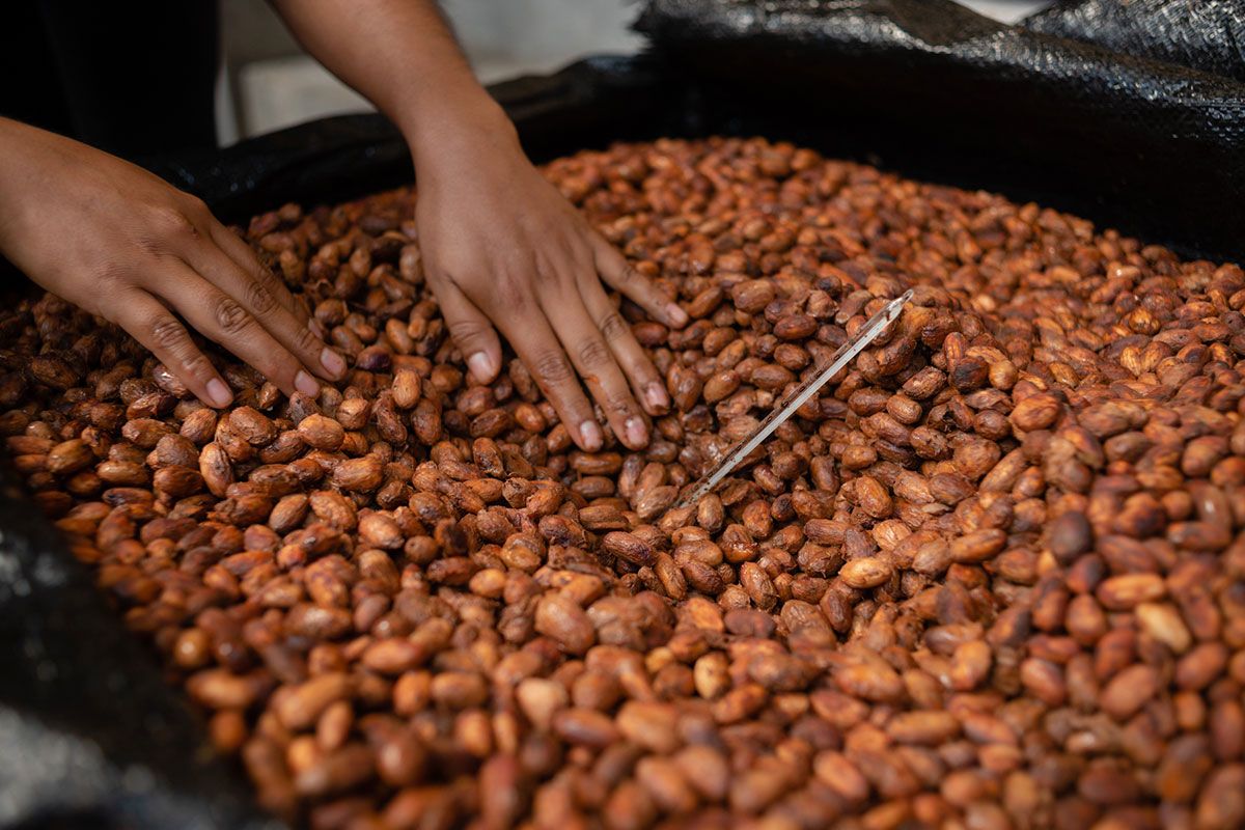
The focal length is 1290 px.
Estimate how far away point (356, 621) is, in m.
0.475
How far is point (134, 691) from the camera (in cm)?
41.3
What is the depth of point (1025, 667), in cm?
46.6
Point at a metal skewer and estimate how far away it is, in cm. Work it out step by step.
Position in the image: (798, 398)
Opposite edges: (676, 505), (910, 292)
Apparent span = sqrt((910 - 676)**2 + (505 - 292)**2) = 316 px
Real span ~ 14.5 cm
Distance = focal length * real span / apparent span = 1290 * 14.5 / 316 = 59.2 cm
